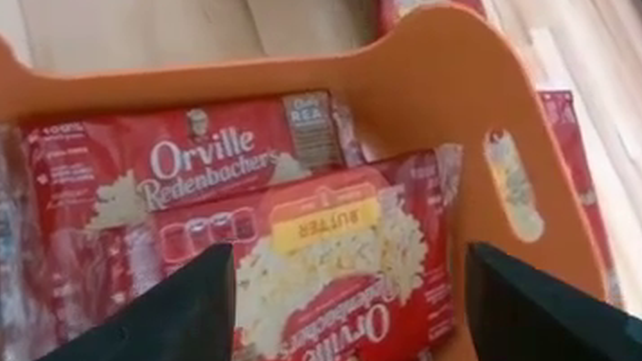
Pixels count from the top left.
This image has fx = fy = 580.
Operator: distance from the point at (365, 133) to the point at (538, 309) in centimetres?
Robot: 28.2cm.
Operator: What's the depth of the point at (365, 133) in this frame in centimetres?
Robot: 35.8cm.
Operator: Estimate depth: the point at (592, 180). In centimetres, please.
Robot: 45.2cm.
